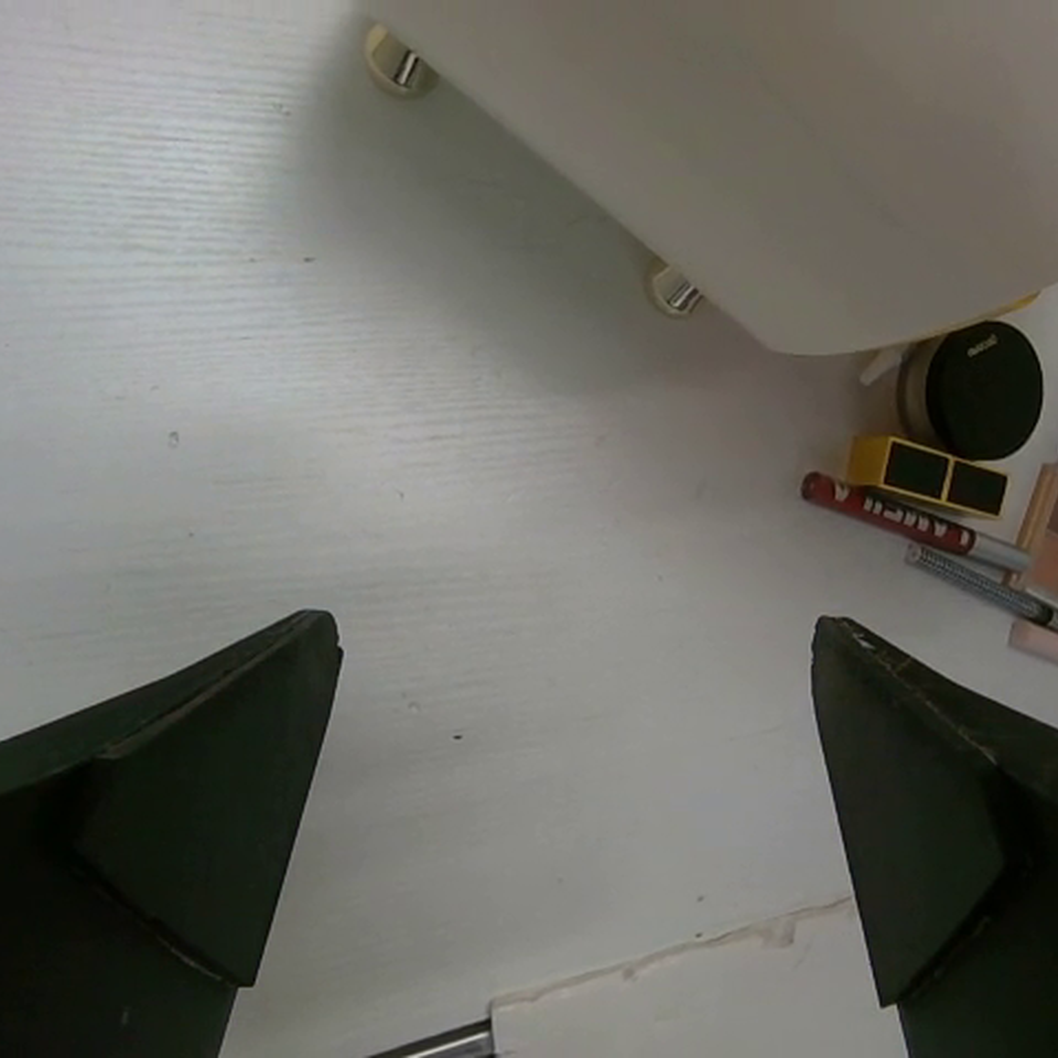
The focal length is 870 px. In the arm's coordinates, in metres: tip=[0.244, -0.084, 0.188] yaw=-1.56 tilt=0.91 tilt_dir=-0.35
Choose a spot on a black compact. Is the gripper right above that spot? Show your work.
Black compact: pixel (984, 389)
Spot straight below the gripper: (383, 559)
Offset right in the picture: about 0.255 m
Offset up in the picture: about 0.070 m
Picture right, in the arm's axes = (cos(yaw), sin(yaw)) = (cos(-1.56), sin(-1.56)) = (0.011, -1.000)
Picture up, in the arm's axes = (-sin(yaw), cos(yaw)) = (1.000, 0.011)
Move = offset right * picture right + offset up * picture up = 0.255 * (0.011, -1.000) + 0.070 * (1.000, 0.011) = (0.073, -0.254) m
New position = tip + move = (0.244, -0.084) + (0.073, -0.254) = (0.317, -0.338) m
Distance to move = sqrt(0.073^2 + (-0.254)^2) = 0.264 m
Lined up (within 0.02 m)? 0.264 >= 0.02, so no
